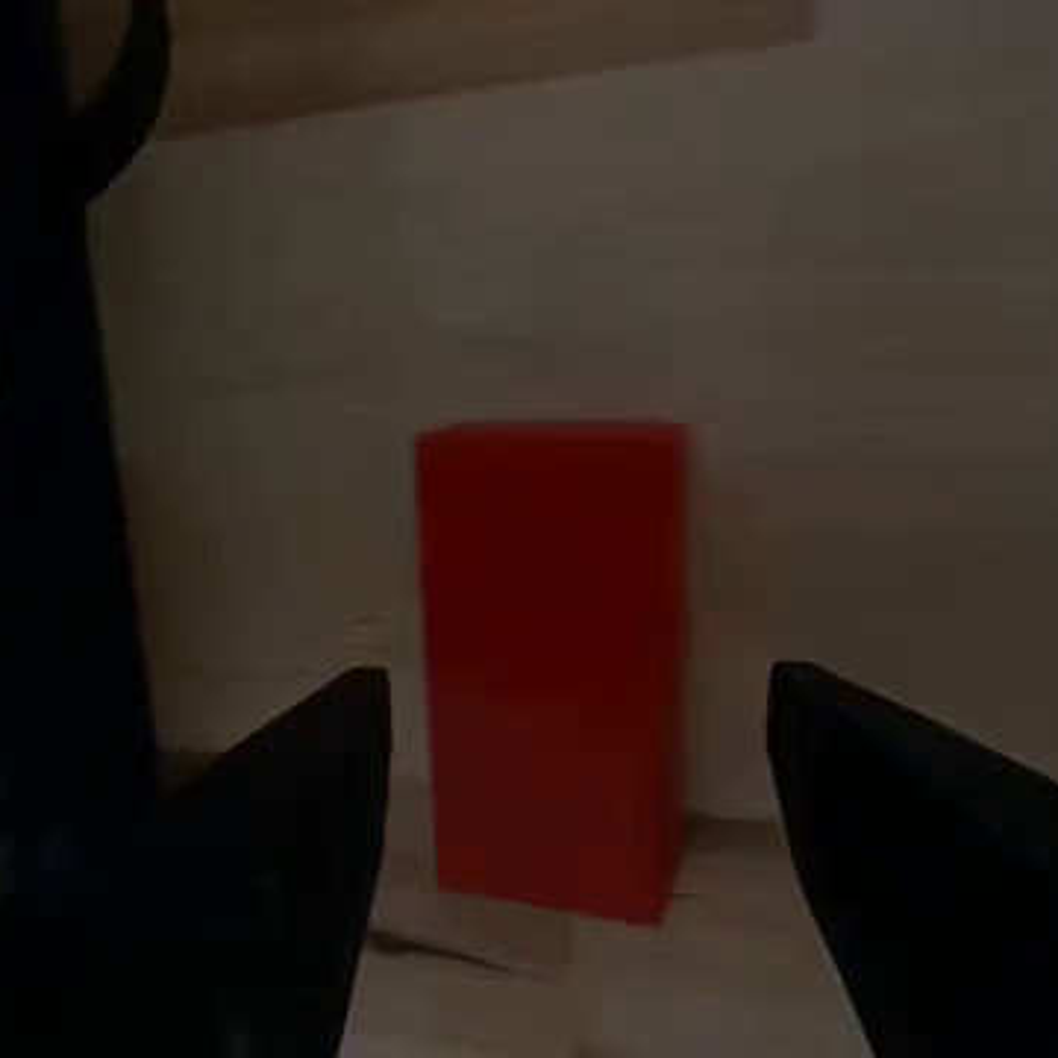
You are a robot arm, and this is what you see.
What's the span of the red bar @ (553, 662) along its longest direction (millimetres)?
I'd put the red bar @ (553, 662) at 62 millimetres.
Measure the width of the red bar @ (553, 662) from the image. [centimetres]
Close to 3.2 centimetres.
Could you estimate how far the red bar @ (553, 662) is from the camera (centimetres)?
11.5 centimetres, roughly.
